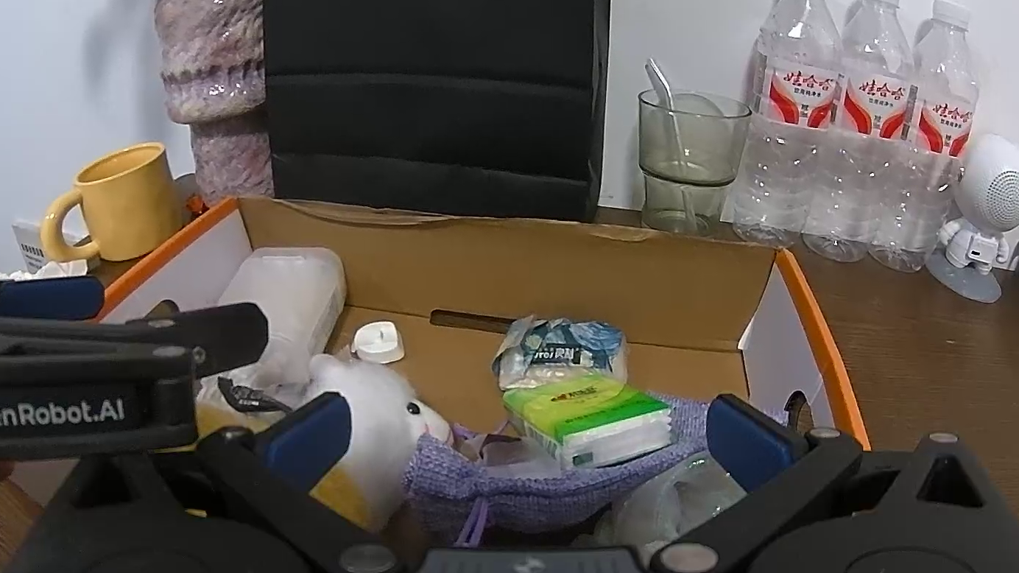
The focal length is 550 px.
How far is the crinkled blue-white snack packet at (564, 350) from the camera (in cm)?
28.5
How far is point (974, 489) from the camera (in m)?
0.060
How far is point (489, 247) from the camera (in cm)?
29.7
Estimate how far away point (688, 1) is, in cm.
38.6
